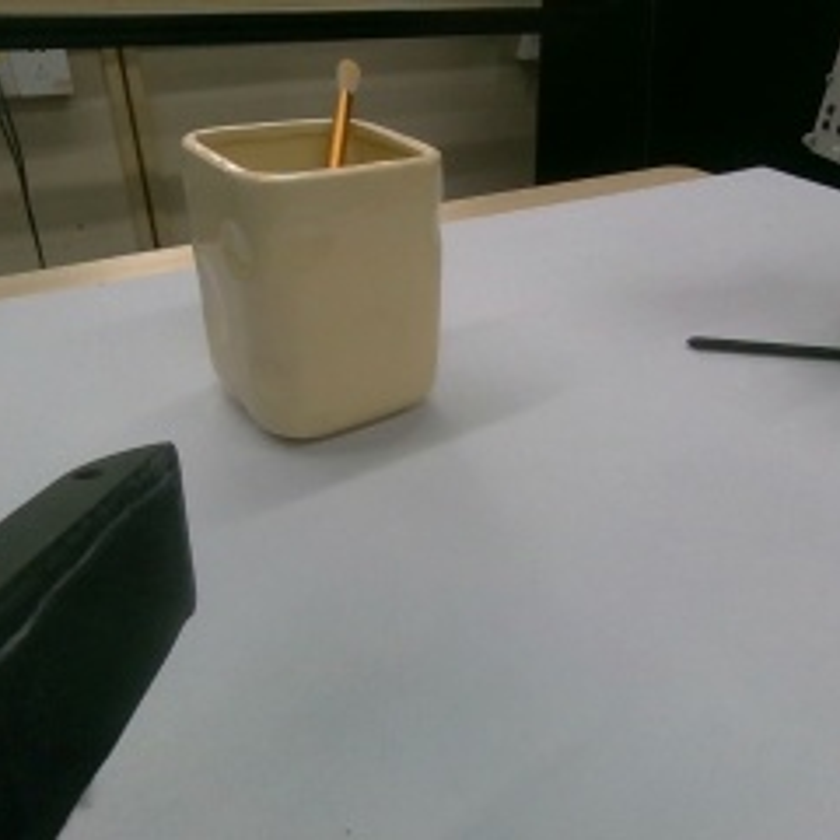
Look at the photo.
- Suppose the frame gets spun around a half turn. Would the stick at (x=344, y=110) then be to the left or right of the pen at (x=782, y=351)?
= right
- From the camera's view, would pushing the stick at (x=344, y=110) on its right side make it slide toward the pen at (x=782, y=351)?
= no
